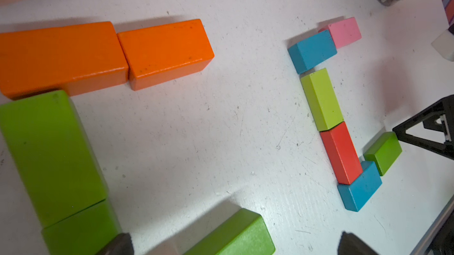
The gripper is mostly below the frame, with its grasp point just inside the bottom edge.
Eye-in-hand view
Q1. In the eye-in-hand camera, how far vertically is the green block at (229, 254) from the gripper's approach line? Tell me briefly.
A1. Target offset 0.049 m down.

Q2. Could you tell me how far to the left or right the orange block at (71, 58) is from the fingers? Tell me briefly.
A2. Looks like 0.087 m to the left.

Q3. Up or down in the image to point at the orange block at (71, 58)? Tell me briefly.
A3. Up, in its own frame.

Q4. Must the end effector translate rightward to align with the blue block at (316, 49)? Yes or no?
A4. Yes

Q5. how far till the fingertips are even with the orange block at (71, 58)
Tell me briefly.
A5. 0.056 m more.

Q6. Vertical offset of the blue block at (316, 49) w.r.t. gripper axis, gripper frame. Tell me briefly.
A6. 0.052 m up in the tool frame.

